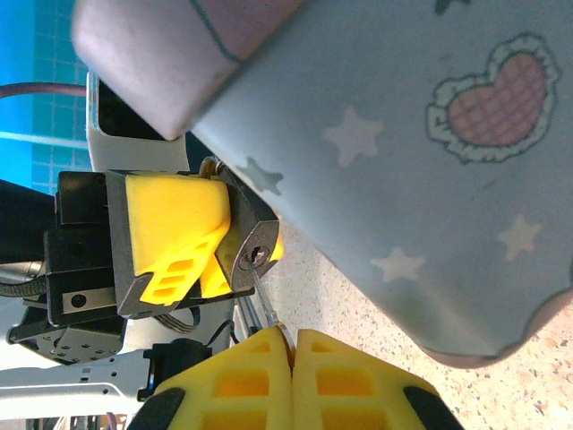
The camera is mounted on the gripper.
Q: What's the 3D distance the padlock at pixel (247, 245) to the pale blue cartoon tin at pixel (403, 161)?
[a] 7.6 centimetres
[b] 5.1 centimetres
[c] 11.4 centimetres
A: a
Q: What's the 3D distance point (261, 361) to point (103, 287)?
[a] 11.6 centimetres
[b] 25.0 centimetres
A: a
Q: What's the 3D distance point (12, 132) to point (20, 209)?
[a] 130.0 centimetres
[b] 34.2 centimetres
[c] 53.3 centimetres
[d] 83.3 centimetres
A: c
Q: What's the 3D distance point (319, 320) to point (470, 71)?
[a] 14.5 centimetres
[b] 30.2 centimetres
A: b
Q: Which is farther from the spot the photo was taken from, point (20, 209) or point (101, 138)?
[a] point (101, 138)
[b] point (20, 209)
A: b
